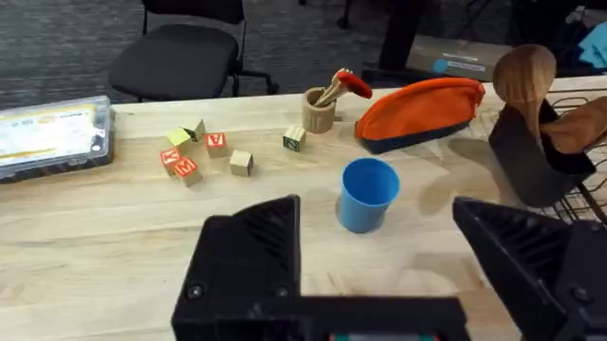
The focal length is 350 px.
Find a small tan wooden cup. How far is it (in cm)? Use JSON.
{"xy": [319, 110], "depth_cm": 58.3}
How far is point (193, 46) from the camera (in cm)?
141.0
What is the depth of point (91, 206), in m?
0.533
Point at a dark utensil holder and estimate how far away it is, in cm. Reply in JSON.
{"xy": [536, 155], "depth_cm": 47.7}
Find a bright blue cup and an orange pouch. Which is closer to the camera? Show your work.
Bright blue cup: pixel (366, 193), depth ≈ 52.2 cm
Orange pouch: pixel (420, 112), depth ≈ 58.4 cm
Comparison: 52.2 < 58.4
Closer: bright blue cup
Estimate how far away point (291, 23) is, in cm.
230.7
